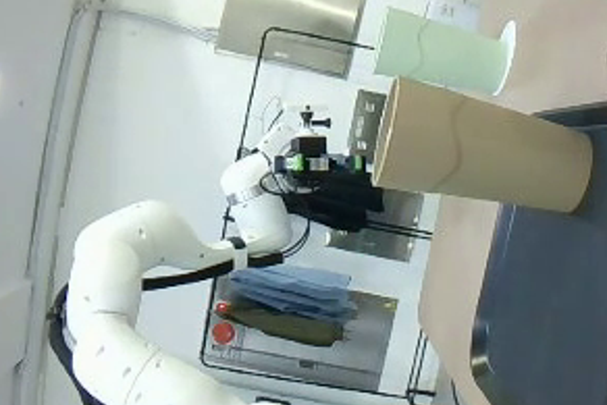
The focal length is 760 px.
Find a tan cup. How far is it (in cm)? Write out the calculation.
Pixel: (450, 142)
Edges: (379, 131), (591, 161)
Size in the image = sqrt((591 - 379)^2 + (161 - 131)^2) = 214 px
True size: about 16.2 cm
Distance = focal length * true size / size in the image = 760 * 16.2 / 214 = 57.5 cm
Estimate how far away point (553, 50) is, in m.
0.718
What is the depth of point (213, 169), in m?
4.217
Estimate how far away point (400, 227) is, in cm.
435.0
